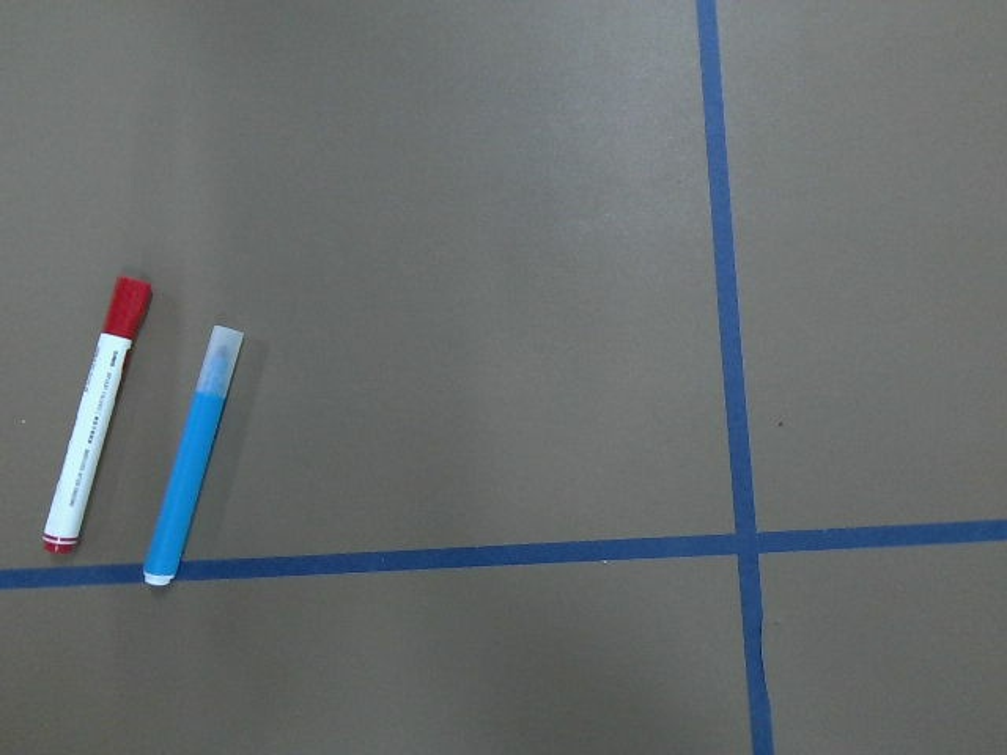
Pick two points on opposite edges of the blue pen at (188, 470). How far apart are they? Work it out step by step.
True span ≈ 13.2 cm
Edge pixels: (156, 584), (230, 329)
Apparent span = sqrt((230 - 156)^2 + (584 - 329)^2) = 266 px
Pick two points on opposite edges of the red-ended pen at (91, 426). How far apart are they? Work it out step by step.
True span ≈ 14.3 cm
Edge pixels: (54, 552), (136, 280)
Apparent span = sqrt((136 - 54)^2 + (552 - 280)^2) = 284 px
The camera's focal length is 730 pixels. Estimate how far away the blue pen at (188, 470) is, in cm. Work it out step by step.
Depth = focal length * true span / apparent span = 730 * 13.2 / 266 = 36.2 cm
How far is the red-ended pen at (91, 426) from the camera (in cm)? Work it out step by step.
Depth = focal length * true span / apparent span = 730 * 14.3 / 284 = 36.8 cm
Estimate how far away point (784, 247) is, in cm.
36.7
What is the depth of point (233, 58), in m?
0.395
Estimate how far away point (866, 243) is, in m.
0.365
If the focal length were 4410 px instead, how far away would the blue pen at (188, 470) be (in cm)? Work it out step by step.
Depth = focal length * true span / apparent span = 4410 * 13.2 / 266 = 218.8 cm
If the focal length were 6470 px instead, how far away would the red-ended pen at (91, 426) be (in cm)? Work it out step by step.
Depth = focal length * true span / apparent span = 6470 * 14.3 / 284 = 325.8 cm
